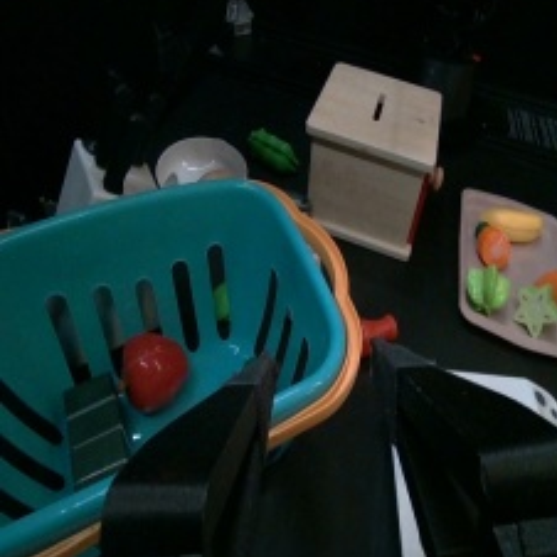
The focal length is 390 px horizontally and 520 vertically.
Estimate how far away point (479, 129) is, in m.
0.631
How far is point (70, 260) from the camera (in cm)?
27.1
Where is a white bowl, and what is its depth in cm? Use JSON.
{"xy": [188, 161], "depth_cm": 49.4}
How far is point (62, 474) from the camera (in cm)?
28.1
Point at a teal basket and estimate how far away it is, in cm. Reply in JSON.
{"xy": [225, 269], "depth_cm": 33.5}
